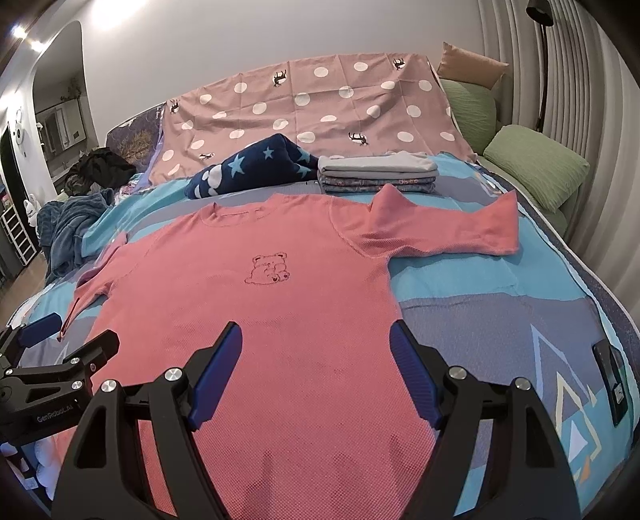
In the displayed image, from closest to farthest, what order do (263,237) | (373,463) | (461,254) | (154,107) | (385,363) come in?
(373,463), (385,363), (461,254), (263,237), (154,107)

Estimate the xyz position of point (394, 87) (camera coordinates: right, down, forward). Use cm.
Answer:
(35.5, -78.8, 89.1)

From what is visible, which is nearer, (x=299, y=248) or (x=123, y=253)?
(x=299, y=248)

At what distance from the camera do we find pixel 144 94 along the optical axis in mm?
978

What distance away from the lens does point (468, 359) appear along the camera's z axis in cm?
16.8

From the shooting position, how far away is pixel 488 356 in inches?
6.51

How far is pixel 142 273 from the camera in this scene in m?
0.293

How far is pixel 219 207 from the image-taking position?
41.7 cm

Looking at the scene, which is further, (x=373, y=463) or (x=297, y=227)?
(x=297, y=227)

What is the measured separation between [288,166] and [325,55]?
3.169ft

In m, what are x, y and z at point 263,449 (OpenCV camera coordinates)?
(-0.037, 0.131, 0.130)

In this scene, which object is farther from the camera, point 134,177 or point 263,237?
point 134,177

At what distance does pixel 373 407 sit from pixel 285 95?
1199 mm

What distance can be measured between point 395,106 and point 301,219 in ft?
2.999

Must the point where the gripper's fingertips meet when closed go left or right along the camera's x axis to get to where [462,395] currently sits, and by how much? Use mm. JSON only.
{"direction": "right", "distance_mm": 44}

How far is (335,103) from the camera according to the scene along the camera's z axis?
3.093 ft

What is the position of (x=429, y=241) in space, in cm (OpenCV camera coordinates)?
(13.7, -2.2, 28.0)

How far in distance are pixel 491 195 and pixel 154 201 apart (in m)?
0.978

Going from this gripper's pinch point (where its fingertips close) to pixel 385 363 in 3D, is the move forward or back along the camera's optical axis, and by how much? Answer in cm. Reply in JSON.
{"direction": "forward", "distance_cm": 4.6}

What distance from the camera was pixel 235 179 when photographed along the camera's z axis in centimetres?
52.2

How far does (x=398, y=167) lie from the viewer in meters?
0.404

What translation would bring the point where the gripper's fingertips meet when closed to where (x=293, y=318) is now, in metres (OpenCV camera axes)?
(-0.023, 0.017, 0.091)

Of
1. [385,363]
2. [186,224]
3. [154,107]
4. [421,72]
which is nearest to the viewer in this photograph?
[385,363]

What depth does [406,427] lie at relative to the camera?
0.132 meters

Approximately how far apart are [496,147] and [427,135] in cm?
40.1

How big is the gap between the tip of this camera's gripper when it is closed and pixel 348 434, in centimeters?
8.5

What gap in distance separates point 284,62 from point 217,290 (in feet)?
4.123
